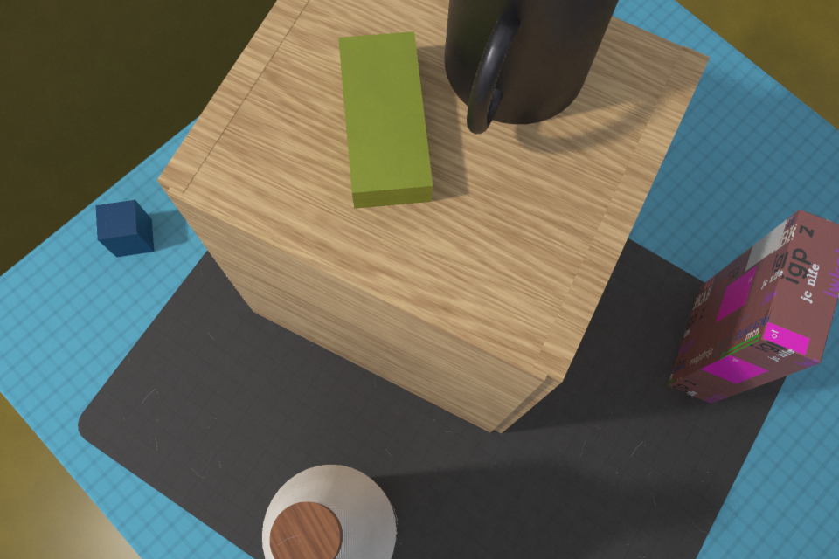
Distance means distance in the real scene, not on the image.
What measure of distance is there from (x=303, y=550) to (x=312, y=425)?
0.32 m

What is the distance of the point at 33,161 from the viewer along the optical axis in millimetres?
917

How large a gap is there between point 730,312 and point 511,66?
0.950 ft

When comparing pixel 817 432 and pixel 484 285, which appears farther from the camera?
pixel 817 432

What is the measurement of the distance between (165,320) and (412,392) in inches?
8.71

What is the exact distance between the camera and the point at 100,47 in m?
0.86

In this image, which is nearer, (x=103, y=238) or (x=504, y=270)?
(x=504, y=270)

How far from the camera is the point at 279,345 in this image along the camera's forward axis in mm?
661

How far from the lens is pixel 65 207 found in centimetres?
102.7

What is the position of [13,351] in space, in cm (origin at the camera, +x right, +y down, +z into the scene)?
(-34.3, 6.1, 65.5)

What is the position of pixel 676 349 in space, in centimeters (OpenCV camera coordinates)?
(22.2, 6.1, 66.7)

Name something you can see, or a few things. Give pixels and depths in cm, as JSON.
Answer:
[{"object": "block", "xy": [124, 228], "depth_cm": 64.1}]

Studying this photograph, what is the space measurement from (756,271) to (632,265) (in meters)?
0.15

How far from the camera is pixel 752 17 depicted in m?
1.77

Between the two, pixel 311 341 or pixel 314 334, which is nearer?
pixel 314 334

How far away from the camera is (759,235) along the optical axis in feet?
2.30

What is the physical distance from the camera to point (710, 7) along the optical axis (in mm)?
1777

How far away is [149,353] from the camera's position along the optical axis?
0.66 m
